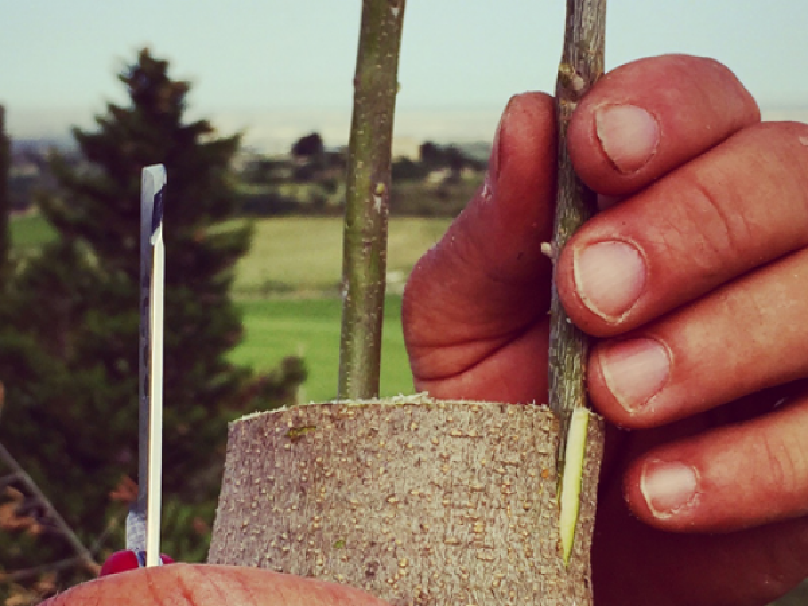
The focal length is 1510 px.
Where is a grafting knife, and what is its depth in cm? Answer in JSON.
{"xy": [151, 375], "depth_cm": 25.9}
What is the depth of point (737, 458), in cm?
32.6
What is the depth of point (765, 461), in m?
0.326
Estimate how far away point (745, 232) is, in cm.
31.4
